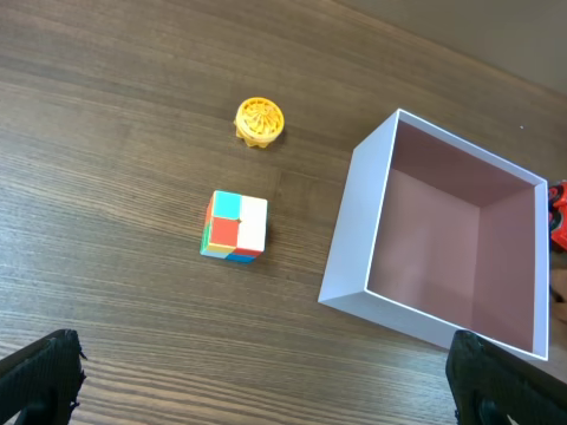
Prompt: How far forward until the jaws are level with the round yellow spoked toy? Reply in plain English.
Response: In the gripper's forward direction, the gap from the tips to the round yellow spoked toy measures 339 mm.

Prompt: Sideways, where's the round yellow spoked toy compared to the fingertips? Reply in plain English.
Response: Measured sideways from the fingers, the position of the round yellow spoked toy is 7 mm left.

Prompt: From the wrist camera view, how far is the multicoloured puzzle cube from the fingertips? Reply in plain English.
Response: Measured at the fingertips, my distance to the multicoloured puzzle cube is 246 mm.

